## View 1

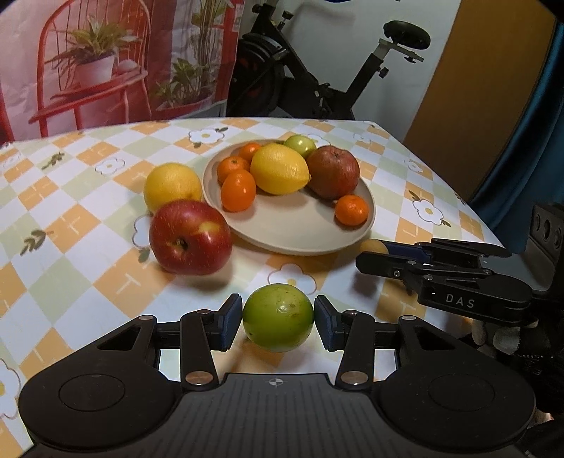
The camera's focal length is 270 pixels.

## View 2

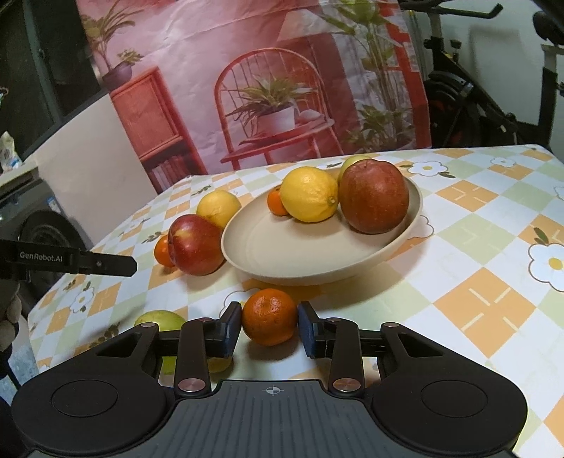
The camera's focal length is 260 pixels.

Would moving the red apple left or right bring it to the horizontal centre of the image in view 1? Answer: Right.
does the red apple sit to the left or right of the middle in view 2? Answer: Left.
